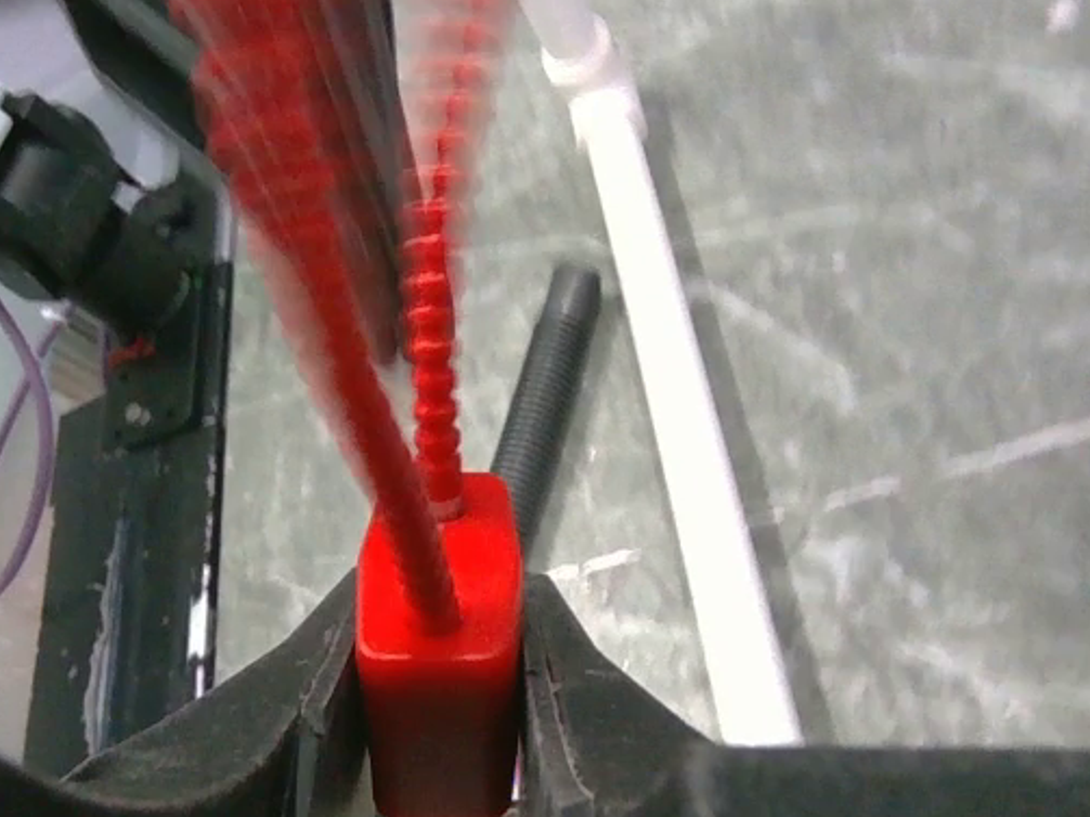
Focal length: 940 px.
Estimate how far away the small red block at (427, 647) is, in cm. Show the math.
True span ≈ 1.8 cm
Edges: (358, 647), (518, 647)
Span in the image = 518 − 358 = 160 px
Distance from the camera = focal length × true span / span in the image = 940 × 1.8 / 160 = 10.6 cm
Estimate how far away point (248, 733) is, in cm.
8.3
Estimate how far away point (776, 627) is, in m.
0.339
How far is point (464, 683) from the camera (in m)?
0.106
